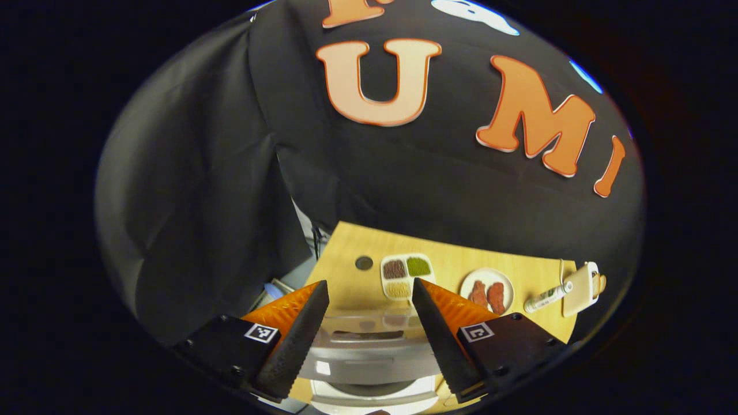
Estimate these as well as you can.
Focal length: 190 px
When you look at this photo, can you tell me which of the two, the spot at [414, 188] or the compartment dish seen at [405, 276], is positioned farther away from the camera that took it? spot at [414, 188]
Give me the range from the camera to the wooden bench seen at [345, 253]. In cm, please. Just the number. 58.8
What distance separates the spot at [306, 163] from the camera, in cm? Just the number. 75.8
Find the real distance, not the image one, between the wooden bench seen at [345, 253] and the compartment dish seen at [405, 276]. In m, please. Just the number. 0.210
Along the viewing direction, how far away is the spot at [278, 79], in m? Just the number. 0.442
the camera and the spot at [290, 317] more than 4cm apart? Yes.
